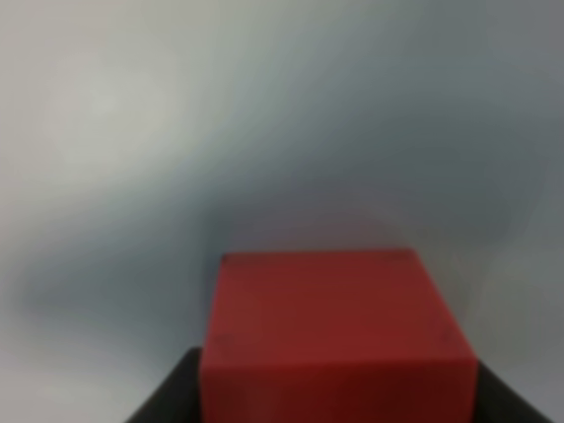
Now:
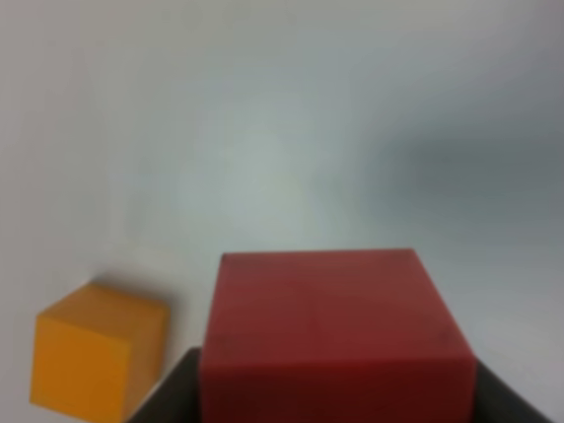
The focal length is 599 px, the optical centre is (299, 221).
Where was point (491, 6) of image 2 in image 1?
out of view
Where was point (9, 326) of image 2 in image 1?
out of view
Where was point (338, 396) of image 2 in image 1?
moved
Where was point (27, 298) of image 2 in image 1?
out of view
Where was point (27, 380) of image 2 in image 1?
out of view
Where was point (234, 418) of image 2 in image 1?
moved
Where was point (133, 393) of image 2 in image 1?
on the gripper
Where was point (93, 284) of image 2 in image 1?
out of view
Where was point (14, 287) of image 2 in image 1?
out of view
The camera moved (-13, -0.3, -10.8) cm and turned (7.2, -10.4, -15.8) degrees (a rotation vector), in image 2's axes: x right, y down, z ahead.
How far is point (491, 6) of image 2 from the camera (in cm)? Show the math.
Same point in image 1: out of view, so can't triangulate
Depth ~ 22.7 cm
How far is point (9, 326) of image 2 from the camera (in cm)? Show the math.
Same point in image 1: out of view, so can't triangulate
Depth ~ 29.3 cm
